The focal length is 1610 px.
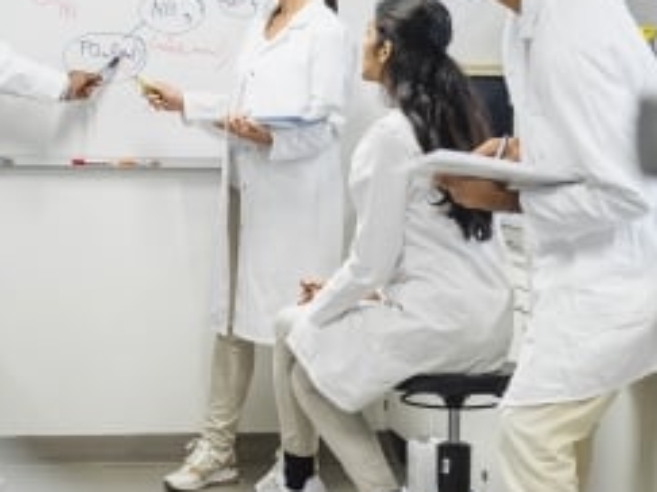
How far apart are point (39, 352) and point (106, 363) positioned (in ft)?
0.62

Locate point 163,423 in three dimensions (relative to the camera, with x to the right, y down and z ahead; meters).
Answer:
(-0.46, 0.49, 4.53)

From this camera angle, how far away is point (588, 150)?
2.64m

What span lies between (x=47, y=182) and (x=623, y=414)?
1.89 meters

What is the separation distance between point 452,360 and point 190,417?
4.96 ft

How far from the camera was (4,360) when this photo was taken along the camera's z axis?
4.35m

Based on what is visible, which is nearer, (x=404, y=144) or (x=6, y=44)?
(x=404, y=144)

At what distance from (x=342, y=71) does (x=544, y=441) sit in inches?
58.7

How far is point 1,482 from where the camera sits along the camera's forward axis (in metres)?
1.72

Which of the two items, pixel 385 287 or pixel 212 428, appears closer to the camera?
pixel 385 287

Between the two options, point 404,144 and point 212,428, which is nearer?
point 404,144

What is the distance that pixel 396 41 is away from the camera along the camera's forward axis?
322cm

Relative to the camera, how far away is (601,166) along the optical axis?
8.66 ft

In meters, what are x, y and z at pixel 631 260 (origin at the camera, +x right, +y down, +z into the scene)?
(0.51, 0.02, 2.72)

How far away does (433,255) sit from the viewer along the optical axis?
10.5ft

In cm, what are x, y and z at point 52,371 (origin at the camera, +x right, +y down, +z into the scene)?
(-76, 34, 445)

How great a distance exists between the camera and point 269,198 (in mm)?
4075

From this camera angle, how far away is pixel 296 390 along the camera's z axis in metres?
3.52

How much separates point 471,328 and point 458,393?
0.13 m

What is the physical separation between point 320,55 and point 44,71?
2.56ft

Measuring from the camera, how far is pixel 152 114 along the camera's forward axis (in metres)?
4.43
